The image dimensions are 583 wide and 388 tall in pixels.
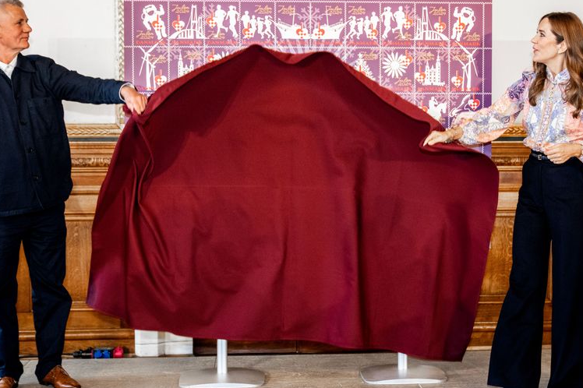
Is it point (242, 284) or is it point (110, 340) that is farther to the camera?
point (110, 340)

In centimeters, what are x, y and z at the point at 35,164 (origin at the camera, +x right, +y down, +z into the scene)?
(-95, -11, 257)

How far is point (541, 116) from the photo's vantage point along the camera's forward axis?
252cm

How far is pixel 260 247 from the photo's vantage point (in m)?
2.67

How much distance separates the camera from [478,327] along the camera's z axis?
333 centimetres

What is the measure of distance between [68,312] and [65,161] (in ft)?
1.97

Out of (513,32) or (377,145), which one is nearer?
(377,145)

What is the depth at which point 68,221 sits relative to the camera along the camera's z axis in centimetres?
322

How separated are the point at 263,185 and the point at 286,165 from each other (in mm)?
117

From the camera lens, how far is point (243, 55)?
2550 millimetres

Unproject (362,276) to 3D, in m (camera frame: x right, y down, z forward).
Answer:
(0.28, 0.32, 2.68)

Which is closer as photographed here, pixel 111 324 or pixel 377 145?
pixel 377 145

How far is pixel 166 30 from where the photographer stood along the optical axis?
2.85 m

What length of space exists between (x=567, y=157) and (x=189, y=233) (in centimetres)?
141

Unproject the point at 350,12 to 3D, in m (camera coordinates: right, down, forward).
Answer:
(0.25, -0.77, 2.90)

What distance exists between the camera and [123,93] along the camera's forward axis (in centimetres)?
257

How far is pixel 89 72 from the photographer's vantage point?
3.16 meters

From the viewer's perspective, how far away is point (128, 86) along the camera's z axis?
102 inches

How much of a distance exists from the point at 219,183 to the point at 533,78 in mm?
1258

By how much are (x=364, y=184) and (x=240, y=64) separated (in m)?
0.66

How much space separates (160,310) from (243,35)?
1174 mm
